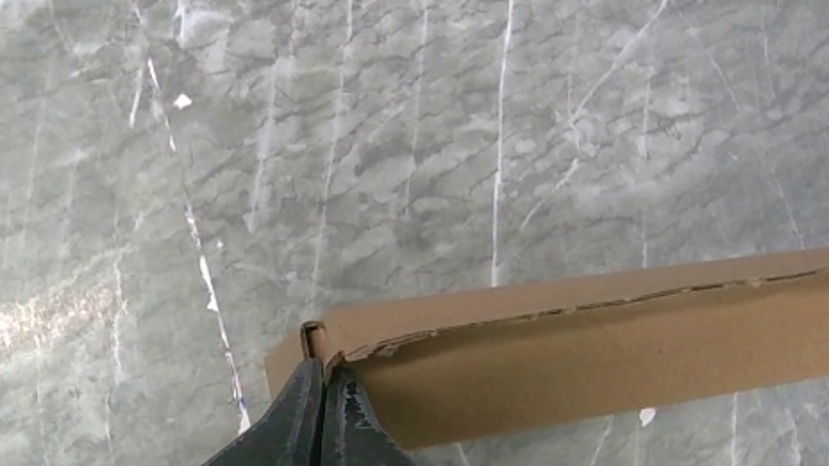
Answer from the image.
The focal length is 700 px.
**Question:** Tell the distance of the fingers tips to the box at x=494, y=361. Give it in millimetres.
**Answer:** 40 millimetres.

